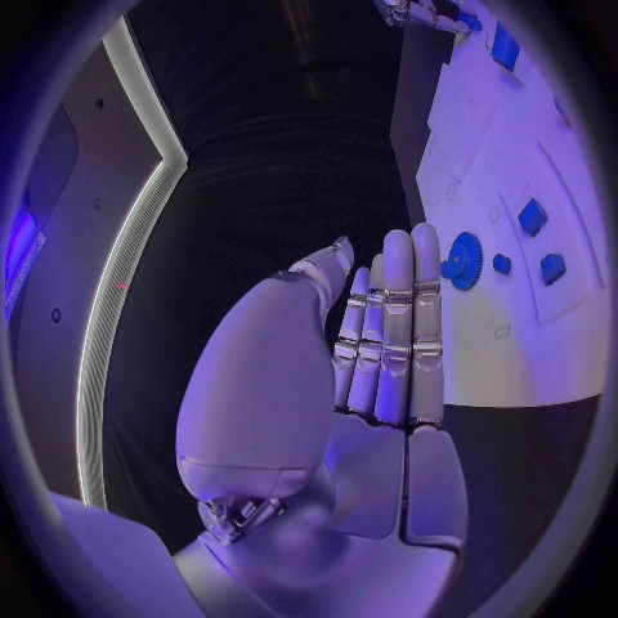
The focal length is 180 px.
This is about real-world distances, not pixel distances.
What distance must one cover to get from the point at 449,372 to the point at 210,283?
91.5 centimetres

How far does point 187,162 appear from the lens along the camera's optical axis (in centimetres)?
113.7

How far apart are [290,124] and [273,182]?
43.7 centimetres

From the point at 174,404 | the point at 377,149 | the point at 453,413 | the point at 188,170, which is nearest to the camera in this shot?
the point at 453,413

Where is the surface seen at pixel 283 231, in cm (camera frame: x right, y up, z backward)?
(-13.1, 29.1, -78.0)

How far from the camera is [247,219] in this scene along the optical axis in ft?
2.74

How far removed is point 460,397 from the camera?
0.17 meters

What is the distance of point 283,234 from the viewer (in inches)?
30.52

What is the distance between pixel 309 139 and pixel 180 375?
129.1cm

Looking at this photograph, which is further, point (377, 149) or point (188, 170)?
point (188, 170)

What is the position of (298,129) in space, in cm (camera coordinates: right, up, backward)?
(-9.3, 96.9, -94.1)

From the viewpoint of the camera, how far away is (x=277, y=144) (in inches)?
37.16

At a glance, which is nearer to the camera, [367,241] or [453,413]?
[453,413]

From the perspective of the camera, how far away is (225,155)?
103.4 cm

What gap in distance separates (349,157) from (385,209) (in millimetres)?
354

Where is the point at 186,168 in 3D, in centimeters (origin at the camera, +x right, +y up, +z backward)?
(-113.8, 102.0, -114.0)

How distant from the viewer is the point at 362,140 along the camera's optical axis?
85.8 centimetres

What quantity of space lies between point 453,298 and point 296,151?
1.09m

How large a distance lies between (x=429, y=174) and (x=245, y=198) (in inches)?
36.29

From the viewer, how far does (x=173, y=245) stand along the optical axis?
0.89m

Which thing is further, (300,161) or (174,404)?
(300,161)

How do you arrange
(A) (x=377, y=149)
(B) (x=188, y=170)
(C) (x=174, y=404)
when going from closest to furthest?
(C) (x=174, y=404) < (A) (x=377, y=149) < (B) (x=188, y=170)

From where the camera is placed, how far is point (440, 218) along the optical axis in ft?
0.74
